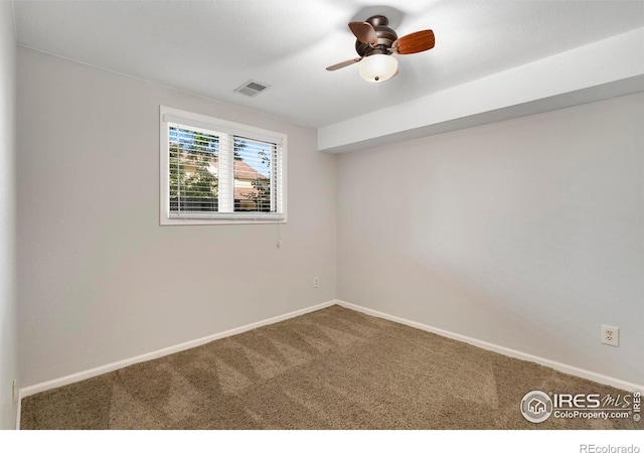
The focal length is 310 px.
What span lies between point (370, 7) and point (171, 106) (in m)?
1.88

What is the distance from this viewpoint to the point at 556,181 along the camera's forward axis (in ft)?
8.10

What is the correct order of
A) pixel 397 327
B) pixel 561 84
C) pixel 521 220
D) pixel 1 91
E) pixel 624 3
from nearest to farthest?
pixel 1 91
pixel 624 3
pixel 561 84
pixel 521 220
pixel 397 327

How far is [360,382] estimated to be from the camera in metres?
2.27

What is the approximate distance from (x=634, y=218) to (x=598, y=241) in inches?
9.7

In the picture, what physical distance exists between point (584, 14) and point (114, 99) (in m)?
3.15

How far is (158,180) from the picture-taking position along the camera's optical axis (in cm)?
266

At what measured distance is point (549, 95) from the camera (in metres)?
2.20

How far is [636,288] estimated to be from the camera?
216 centimetres

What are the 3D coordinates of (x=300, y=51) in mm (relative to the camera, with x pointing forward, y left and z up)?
(2135, 148, 1195)

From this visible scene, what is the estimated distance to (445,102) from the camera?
2738 millimetres

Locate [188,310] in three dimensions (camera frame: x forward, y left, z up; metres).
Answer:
(2.85, 1.22, -0.77)

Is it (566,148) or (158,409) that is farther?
(566,148)

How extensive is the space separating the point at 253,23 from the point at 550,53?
201cm

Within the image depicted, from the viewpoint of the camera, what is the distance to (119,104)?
244 cm

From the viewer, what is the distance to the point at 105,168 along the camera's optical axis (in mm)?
2381

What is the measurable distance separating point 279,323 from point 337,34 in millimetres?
2797

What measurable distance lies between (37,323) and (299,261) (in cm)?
235

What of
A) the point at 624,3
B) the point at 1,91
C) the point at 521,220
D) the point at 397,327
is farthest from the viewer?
the point at 397,327

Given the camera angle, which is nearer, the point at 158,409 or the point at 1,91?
the point at 1,91

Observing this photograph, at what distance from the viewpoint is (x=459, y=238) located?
120 inches

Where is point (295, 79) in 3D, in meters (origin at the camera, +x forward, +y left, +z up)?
(2.54, 0.22, 1.20)

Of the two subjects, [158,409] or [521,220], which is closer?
[158,409]
